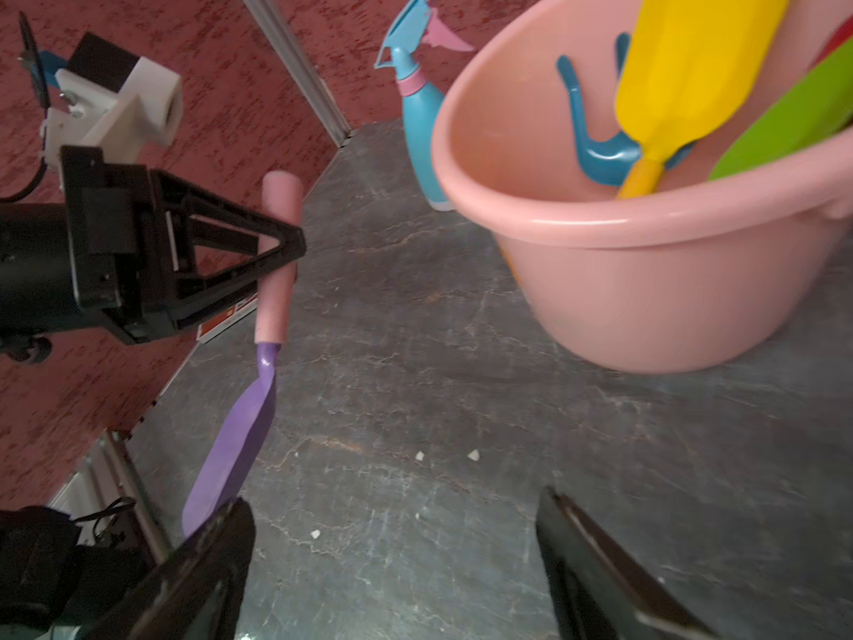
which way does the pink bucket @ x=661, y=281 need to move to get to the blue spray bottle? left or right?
left
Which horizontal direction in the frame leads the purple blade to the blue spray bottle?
right
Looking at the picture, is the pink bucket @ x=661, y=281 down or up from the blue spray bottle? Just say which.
down
